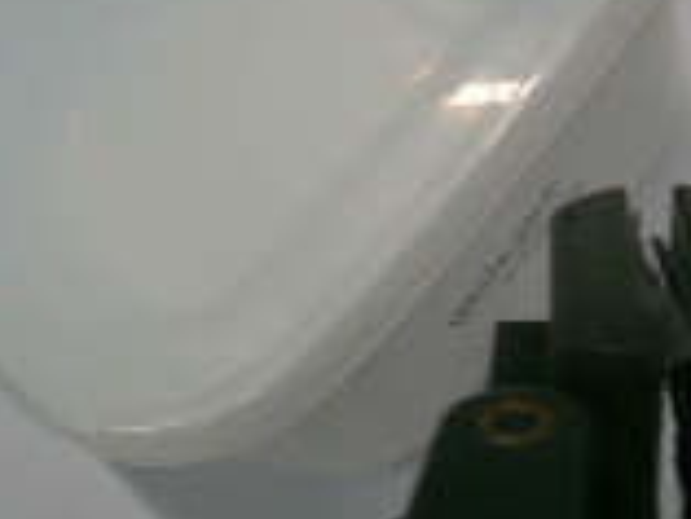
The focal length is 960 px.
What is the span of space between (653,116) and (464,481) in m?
0.117

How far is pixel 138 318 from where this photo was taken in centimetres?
12.1

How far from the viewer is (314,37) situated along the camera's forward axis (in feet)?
0.415

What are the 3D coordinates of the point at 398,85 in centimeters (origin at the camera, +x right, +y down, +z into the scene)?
(0.7, -2.1, 11.8)

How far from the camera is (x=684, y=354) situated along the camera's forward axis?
0.260ft

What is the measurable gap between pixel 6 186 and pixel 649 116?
4.01 inches

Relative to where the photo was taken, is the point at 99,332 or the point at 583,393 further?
the point at 99,332

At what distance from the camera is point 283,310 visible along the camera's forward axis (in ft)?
0.374

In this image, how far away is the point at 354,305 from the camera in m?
0.112

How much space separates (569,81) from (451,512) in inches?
2.59

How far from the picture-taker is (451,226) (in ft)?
0.372

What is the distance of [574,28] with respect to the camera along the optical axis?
0.112m

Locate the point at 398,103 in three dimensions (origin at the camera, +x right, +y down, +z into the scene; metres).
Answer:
(0.007, -0.019, 0.117)

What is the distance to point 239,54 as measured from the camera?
0.429 feet

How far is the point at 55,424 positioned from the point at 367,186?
0.149ft

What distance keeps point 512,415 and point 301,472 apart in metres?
0.109

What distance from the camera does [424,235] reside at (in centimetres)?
11.2

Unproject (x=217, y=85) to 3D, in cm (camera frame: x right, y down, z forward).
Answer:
(-1.6, -2.3, 13.1)

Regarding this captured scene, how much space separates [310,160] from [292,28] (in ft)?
0.067
